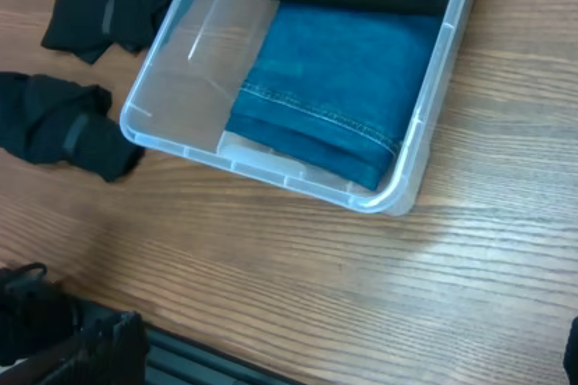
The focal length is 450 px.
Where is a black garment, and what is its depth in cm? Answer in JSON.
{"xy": [42, 112], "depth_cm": 56.6}
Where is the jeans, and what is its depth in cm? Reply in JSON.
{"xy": [323, 106], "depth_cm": 44.1}
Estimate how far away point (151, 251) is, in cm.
52.5
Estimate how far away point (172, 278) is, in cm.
50.8
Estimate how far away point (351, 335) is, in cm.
43.2
